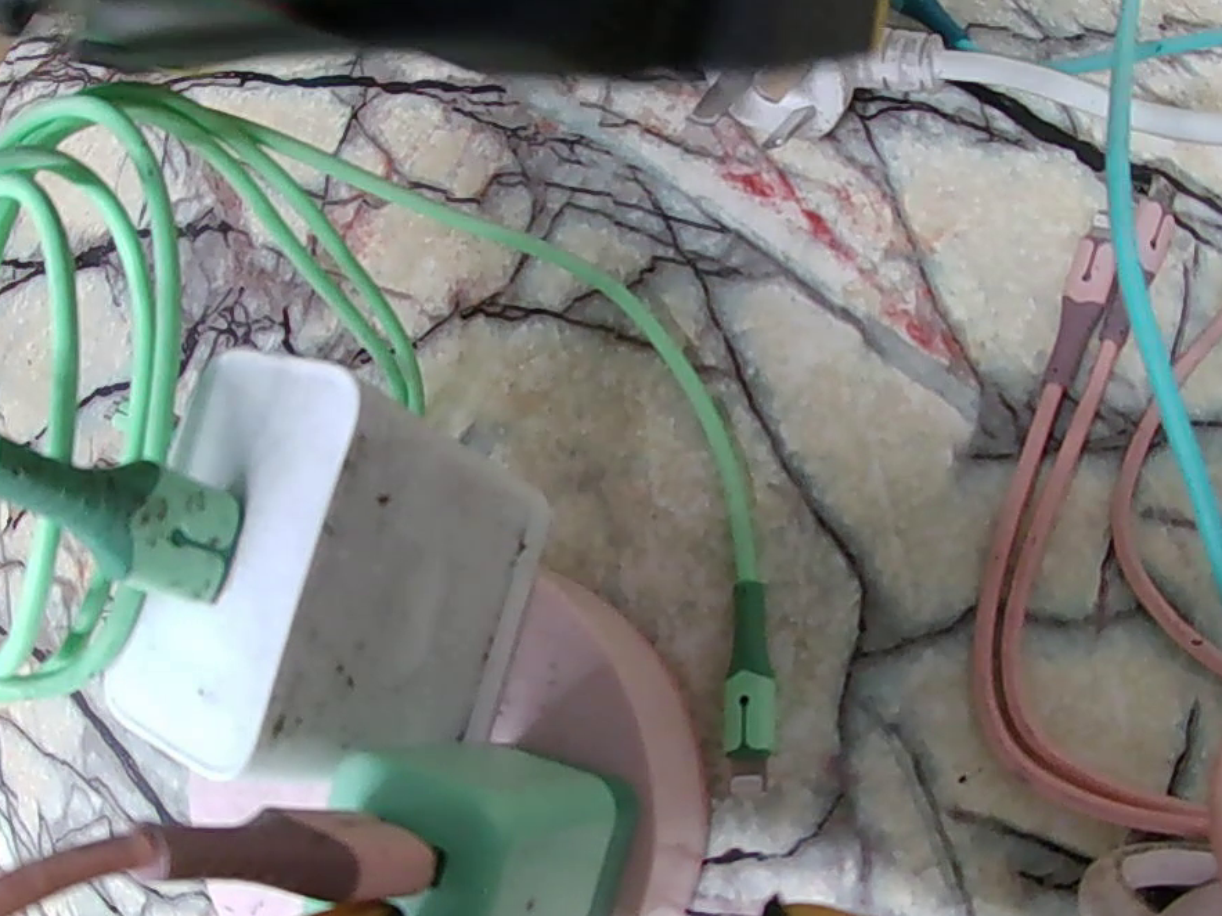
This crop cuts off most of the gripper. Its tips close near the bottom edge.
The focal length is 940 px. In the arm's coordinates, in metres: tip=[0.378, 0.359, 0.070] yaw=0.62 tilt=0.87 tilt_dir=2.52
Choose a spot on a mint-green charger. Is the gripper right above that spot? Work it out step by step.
Mint-green charger: pixel (515, 877)
Where the gripper would land: (752, 811)
Gap right in the picture ~ -0.013 m
Gap up in the picture ~ -0.002 m
Picture right, in the arm's axes = (cos(yaw), sin(yaw)) = (cos(0.62), sin(0.62)) = (0.814, 0.581)
Picture up, in the arm's axes = (-sin(yaw), cos(yaw)) = (-0.581, 0.814)
Move = gap right * picture right + gap up * picture up = -0.013 * (0.814, 0.581) + (-0.002) * (-0.581, 0.814) = (-0.009, -0.009) m
New position = tip + move = (0.378, 0.359) + (-0.009, -0.009) = (0.369, 0.350) m
Length of the move = sqrt((-0.009)**2 + (-0.009)**2) = 0.013 m
Lined up (within 0.02 m)? 0.013 < 0.02, so yes
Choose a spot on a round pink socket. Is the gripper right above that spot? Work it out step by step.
Round pink socket: pixel (651, 721)
Where the gripper would land: (752, 811)
Gap right in the picture ~ -0.010 m
Gap up in the picture ~ 0.017 m
Picture right, in the arm's axes = (cos(yaw), sin(yaw)) = (cos(0.62), sin(0.62)) = (0.814, 0.581)
Picture up, in the arm's axes = (-sin(yaw), cos(yaw)) = (-0.581, 0.814)
Move = gap right * picture right + gap up * picture up = -0.010 * (0.814, 0.581) + 0.017 * (-0.581, 0.814) = (-0.018, 0.008) m
New position = tip + move = (0.378, 0.359) + (-0.018, 0.008) = (0.360, 0.367) m
Length of the move = sqrt((-0.018)**2 + 0.008**2) = 0.01970 m
Lined up (within 0.02 m)? 0.01970 < 0.02, so yes
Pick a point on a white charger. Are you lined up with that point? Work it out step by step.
White charger: pixel (307, 556)
Where the gripper would land: (752, 811)
Gap right in the picture ~ -0.032 m
Gap up in the picture ~ 0.035 m
Picture right, in the arm's axes = (cos(yaw), sin(yaw)) = (cos(0.62), sin(0.62)) = (0.814, 0.581)
Picture up, in the arm's axes = (-sin(yaw), cos(yaw)) = (-0.581, 0.814)
Move = gap right * picture right + gap up * picture up = -0.032 * (0.814, 0.581) + 0.035 * (-0.581, 0.814) = (-0.046, 0.010) m
New position = tip + move = (0.378, 0.359) + (-0.046, 0.010) = (0.332, 0.369) m
Length of the move = sqrt((-0.046)**2 + 0.010**2) = 0.047 m
Lined up (within 0.02 m)? 0.047 >= 0.02, so no
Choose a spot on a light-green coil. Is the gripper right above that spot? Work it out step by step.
Light-green coil: pixel (29, 392)
Where the gripper would land: (752, 811)
Gap right in the picture ~ -0.240 m
Gap up in the picture ~ 0.116 m
Picture right, in the arm's axes = (cos(yaw), sin(yaw)) = (cos(0.62), sin(0.62)) = (0.814, 0.581)
Picture up, in the arm's axes = (-sin(yaw), cos(yaw)) = (-0.581, 0.814)
Move = gap right * picture right + gap up * picture up = -0.240 * (0.814, 0.581) + 0.116 * (-0.581, 0.814) = (-0.263, -0.045) m
New position = tip + move = (0.378, 0.359) + (-0.263, -0.045) = (0.115, 0.314) m
Length of the move = sqrt((-0.263)**2 + (-0.045)**2) = 0.267 m
Lined up (within 0.02 m)? 0.267 >= 0.02, so no
